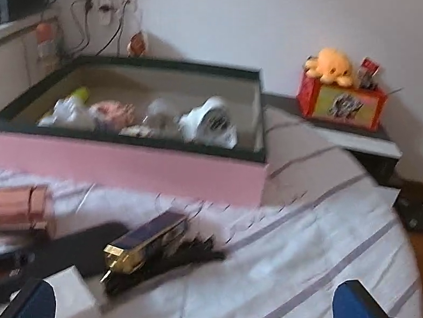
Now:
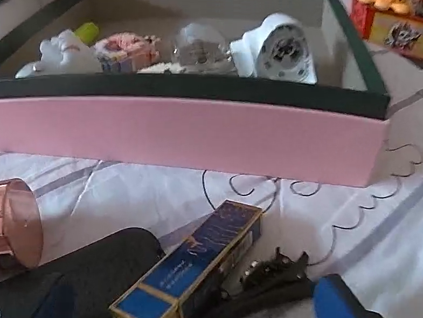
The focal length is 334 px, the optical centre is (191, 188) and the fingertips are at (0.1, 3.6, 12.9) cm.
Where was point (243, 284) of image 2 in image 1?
[175, 251]
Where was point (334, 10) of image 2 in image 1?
[260, 94]
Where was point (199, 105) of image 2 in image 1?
[156, 152]
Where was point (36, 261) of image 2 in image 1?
[53, 236]
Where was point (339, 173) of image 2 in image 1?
[240, 198]
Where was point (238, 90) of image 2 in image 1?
[180, 148]
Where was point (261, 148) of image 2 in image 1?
[193, 181]
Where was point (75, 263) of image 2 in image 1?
[80, 236]
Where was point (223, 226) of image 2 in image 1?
[166, 219]
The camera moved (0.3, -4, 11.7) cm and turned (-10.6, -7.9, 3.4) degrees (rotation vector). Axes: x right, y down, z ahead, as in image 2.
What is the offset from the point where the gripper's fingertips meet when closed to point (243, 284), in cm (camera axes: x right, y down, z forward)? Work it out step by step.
In image 1: (175, 251)
Lens distortion: small
Without the rotation = (175, 251) rotated by (10.6, 7.9, -3.4) degrees = (223, 188)
Shift in y = 188 - 284 = -96 px
Pixels from centre = 188 - 188 = 0 px
Depth = (focal length * move down - pixels from centre * move ahead) / shift = (334 * (-4) - 0 * 11.7) / (-96) = (-1336 - 0) / (-96) = -1336 / (-96) = 13.9 cm
Right of the camera ≈ 2.3 cm
Down from the camera ≈ 4.2 cm
Offset = (right, down, depth) - fingertips = (2.3, 4.2, 13.9) - (0.1, 3.6, 12.9) = (2.2, 0.6, 1.0) cm
Between the fingers? maybe
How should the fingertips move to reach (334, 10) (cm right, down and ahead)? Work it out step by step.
In image 1: (260, 94)
Lens distortion: too large to triangulate
Depth by eye ≈ 24.1 cm
Right of the camera ≈ 12.5 cm
Down from the camera ≈ -15.5 cm
Offset = (right, down, depth) - fingertips = (12.5, -15.5, 24.1) - (0.1, 3.6, 12.9) = (12.4, -19.1, 11.2) cm
Between the fingers? no
